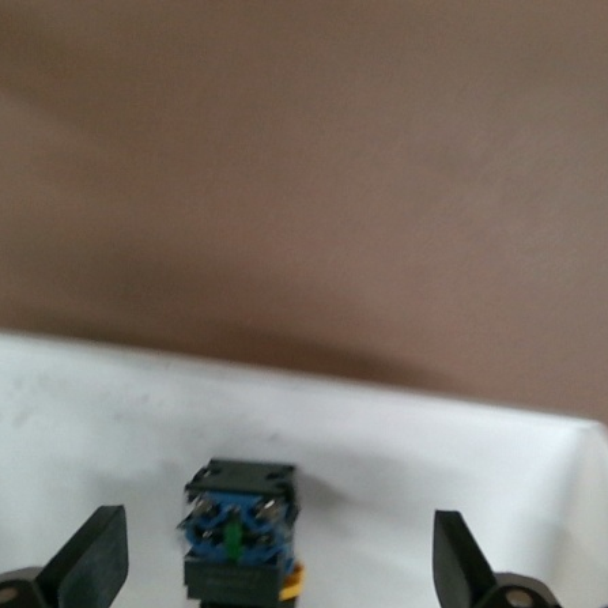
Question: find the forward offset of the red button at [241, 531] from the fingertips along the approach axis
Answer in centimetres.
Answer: 1.4 centimeters

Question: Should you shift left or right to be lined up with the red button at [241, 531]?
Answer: left

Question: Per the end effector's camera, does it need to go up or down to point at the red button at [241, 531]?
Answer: down

